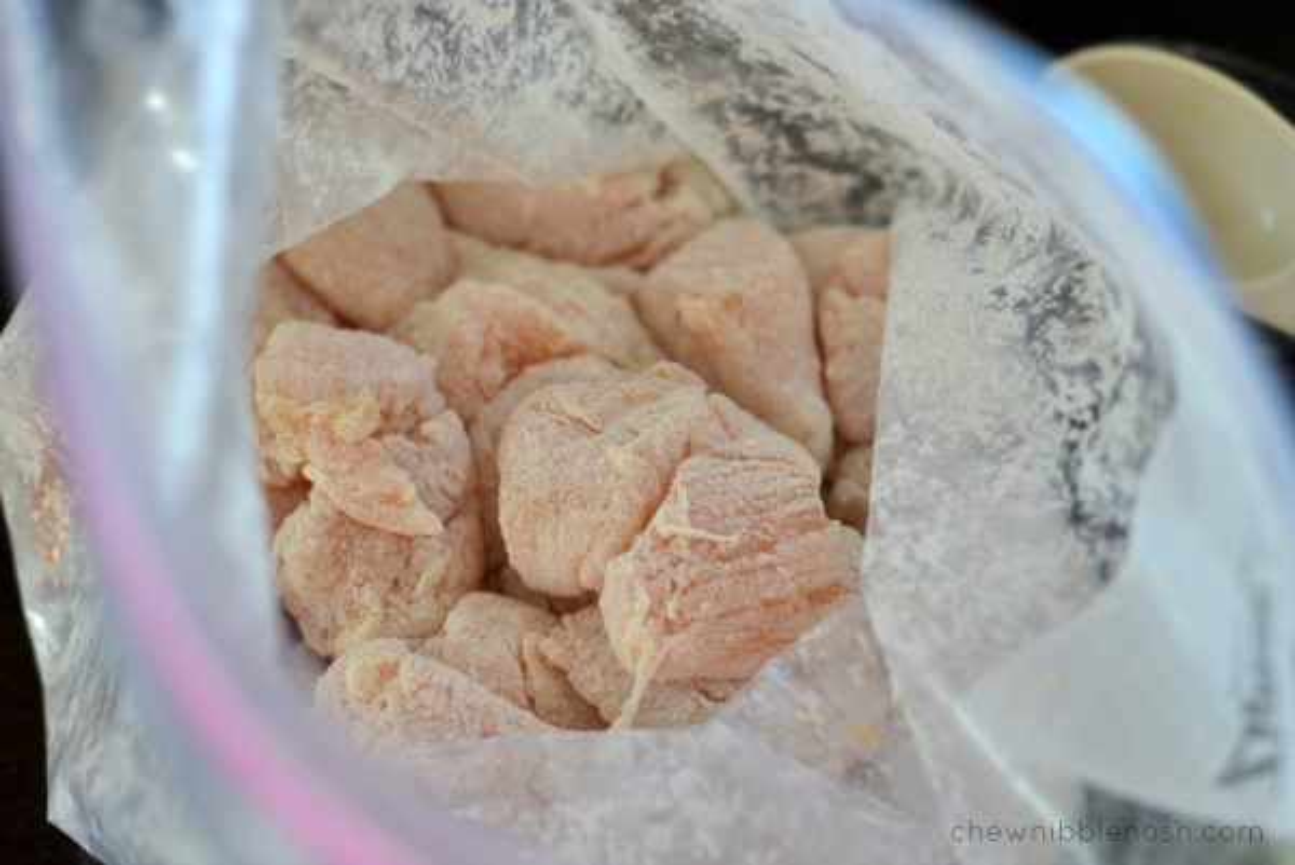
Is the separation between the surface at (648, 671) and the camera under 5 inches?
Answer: no
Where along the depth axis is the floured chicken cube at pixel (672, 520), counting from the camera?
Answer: 10.2 inches
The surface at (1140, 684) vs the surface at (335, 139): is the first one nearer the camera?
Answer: yes
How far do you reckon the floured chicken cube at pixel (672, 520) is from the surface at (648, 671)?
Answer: 0.9 inches
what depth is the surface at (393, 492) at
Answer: 10.7 inches
